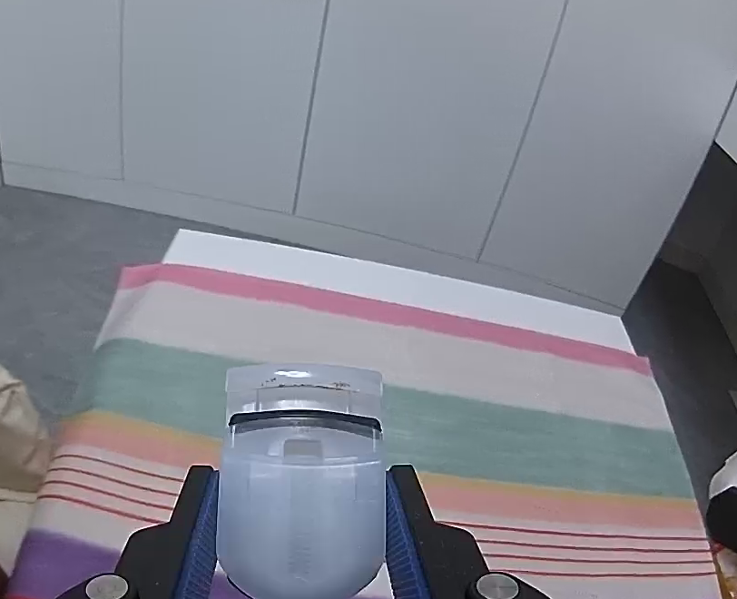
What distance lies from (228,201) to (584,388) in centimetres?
106.2

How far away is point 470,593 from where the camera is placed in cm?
7.4

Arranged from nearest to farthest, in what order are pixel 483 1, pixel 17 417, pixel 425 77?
pixel 17 417, pixel 483 1, pixel 425 77

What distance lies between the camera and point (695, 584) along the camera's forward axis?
0.38m

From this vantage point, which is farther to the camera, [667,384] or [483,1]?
[667,384]

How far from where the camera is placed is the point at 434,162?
124.2 centimetres

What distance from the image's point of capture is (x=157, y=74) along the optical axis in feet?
3.83

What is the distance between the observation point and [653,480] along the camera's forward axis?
465 millimetres

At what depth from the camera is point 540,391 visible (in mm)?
523

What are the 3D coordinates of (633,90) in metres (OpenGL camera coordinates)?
(0.589, 0.459, -1.060)

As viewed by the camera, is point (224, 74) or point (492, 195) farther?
point (492, 195)

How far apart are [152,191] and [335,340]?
1062mm

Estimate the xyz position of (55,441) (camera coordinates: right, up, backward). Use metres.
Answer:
(-0.240, -0.108, -0.371)

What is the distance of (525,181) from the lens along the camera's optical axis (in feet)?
4.06

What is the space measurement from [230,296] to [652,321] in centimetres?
144.8

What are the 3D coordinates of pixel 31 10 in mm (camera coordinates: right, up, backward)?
(-802, 747, -1063)

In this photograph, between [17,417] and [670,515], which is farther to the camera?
[670,515]

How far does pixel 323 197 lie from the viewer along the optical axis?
1332mm

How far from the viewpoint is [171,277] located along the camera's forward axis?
0.53m

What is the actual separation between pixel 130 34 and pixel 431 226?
85.6cm

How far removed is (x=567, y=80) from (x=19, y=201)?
1439mm

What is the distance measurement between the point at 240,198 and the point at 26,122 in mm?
656

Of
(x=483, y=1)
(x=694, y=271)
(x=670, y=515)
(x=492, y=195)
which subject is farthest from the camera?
(x=694, y=271)
